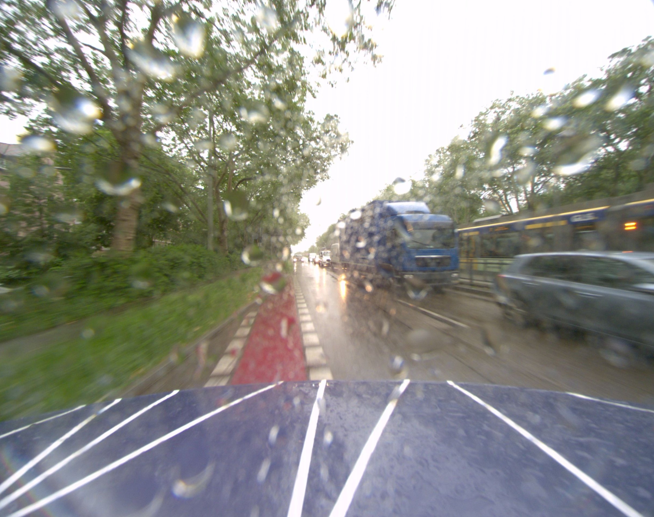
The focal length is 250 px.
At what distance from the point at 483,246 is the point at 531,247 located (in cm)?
271

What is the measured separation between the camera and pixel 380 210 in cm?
1074

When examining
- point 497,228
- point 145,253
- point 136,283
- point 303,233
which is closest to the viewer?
point 136,283

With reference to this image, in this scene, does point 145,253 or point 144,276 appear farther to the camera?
point 145,253

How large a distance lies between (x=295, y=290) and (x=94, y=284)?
22.3 feet

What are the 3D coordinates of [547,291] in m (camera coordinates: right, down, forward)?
(3.82, 0.57, 4.31)

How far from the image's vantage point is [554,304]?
418 centimetres

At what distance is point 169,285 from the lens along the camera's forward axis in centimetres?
996

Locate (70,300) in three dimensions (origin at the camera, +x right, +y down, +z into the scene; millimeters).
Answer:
(-6973, 1137, 6617)

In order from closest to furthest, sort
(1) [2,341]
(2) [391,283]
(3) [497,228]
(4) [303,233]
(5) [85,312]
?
(1) [2,341], (5) [85,312], (2) [391,283], (3) [497,228], (4) [303,233]

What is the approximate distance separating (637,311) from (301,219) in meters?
65.6

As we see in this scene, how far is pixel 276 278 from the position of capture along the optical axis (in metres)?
16.6

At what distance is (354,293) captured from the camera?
10.2 meters

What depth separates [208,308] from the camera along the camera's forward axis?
5.85 metres

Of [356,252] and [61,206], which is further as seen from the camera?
[61,206]

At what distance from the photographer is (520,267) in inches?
199

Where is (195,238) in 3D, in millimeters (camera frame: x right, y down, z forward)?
(-27523, -4129, 50958)

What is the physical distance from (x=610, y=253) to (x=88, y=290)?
15.8 m

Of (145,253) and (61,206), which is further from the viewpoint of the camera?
(61,206)

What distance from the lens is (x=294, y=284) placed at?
13706mm

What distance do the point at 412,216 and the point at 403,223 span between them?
244 cm

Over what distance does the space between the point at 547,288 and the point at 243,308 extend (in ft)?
23.0

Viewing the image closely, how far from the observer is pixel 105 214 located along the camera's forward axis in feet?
74.0
